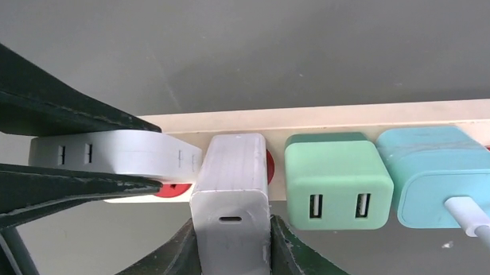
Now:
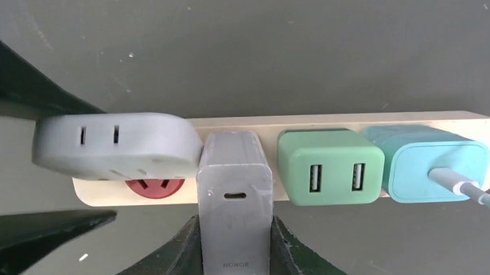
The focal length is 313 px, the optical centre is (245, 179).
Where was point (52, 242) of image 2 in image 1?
moved
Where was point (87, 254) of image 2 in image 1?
out of view
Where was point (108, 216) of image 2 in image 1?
moved
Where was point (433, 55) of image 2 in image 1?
out of view
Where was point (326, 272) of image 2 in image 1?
on the gripper
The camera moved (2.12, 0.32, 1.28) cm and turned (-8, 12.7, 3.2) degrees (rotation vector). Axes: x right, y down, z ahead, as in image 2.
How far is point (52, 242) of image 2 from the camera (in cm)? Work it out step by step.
Same point in image 1: it moved, so can't triangulate
Depth by eye ≈ 11.5 cm
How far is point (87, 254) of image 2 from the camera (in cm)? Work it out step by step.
Same point in image 1: out of view, so can't triangulate
Depth by eye ≈ 22.1 cm
